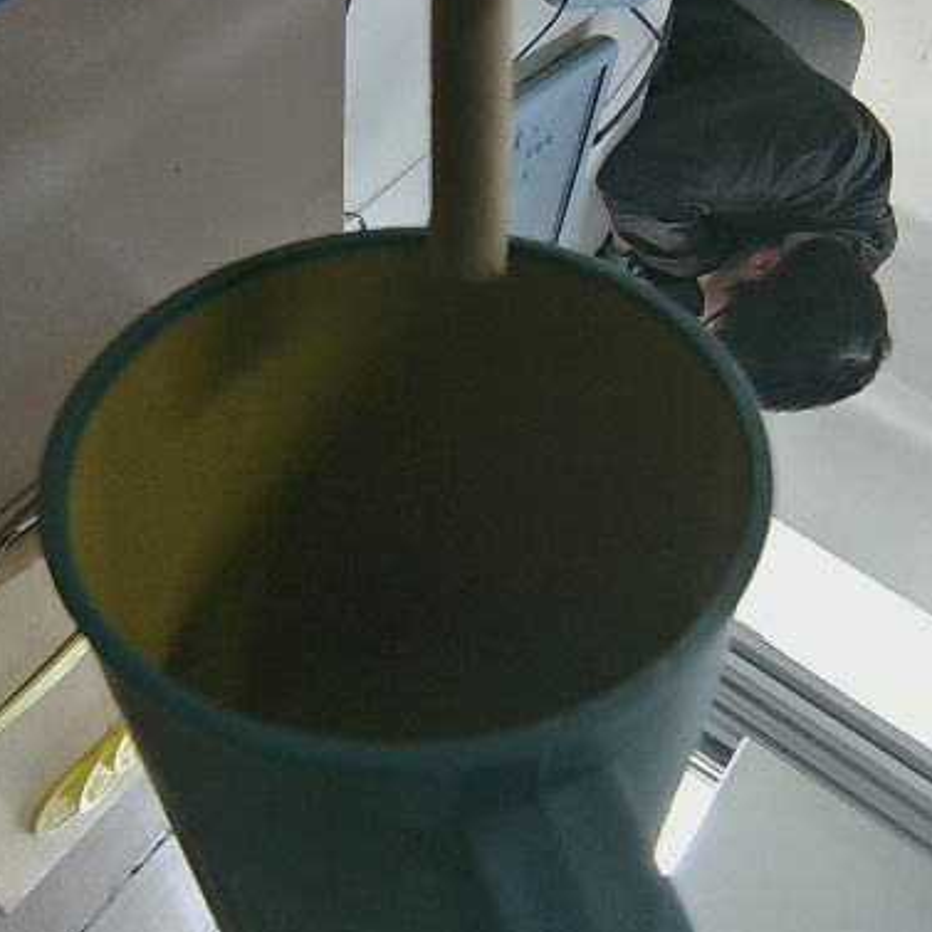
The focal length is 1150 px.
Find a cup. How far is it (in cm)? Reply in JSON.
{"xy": [409, 663], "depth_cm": 18.1}
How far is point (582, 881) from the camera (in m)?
0.093
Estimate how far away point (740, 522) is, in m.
0.123
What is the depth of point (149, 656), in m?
0.144
